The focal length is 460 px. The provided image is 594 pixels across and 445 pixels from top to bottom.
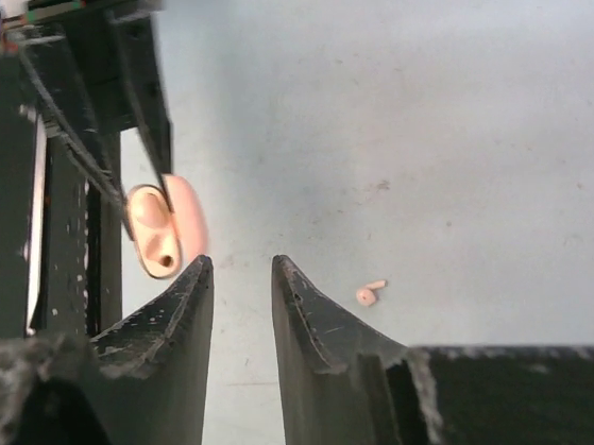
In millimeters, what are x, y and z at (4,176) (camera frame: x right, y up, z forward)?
(-312, 49, 452)

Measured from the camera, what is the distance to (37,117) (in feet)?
1.56

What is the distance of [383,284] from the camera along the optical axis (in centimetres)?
43.8

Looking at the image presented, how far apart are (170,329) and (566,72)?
559mm

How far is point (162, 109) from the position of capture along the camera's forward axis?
0.813ft

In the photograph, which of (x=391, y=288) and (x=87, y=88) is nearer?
(x=87, y=88)

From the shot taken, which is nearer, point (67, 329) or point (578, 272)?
point (67, 329)

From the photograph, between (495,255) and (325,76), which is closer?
(495,255)

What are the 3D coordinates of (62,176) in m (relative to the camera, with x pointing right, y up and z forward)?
(-0.249, 0.048, 0.457)

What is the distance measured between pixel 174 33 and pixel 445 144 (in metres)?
0.33

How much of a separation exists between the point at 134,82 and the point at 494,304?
1.205 feet

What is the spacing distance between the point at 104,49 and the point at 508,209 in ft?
1.29

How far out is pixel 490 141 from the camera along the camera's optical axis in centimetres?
48.9

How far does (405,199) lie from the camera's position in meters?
0.47

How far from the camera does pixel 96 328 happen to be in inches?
16.49

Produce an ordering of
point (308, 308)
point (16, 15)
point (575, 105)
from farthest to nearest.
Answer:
point (575, 105) > point (16, 15) > point (308, 308)

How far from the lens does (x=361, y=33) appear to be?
52.3cm

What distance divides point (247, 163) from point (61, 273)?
0.711 ft

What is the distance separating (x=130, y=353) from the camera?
7.2 centimetres

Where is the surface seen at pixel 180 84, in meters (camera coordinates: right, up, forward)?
(-0.131, 0.155, 0.497)

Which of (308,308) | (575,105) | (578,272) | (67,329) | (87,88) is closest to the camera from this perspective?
(308,308)

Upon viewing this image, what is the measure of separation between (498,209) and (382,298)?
0.15 metres

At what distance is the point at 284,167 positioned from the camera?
0.47 m
